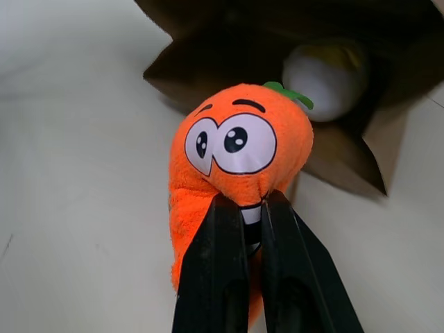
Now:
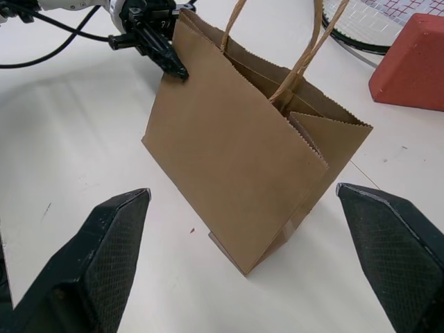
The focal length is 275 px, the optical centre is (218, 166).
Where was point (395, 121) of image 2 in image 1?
out of view
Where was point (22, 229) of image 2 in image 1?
out of view
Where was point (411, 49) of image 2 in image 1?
out of view
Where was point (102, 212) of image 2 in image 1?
on the gripper
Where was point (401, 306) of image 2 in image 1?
on the gripper
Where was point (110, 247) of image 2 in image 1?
on the gripper
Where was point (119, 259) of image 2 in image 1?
on the gripper
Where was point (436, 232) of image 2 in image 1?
on the gripper
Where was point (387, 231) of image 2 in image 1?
on the gripper
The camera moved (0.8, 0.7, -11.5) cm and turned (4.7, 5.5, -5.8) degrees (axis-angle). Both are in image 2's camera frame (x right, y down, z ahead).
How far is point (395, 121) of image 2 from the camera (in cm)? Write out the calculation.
Match in image 1: out of view, so can't triangulate
Depth by eye ≈ 41.4 cm
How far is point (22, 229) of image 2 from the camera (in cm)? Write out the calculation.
Match in image 1: out of view, so can't triangulate
Depth by eye ≈ 26.9 cm
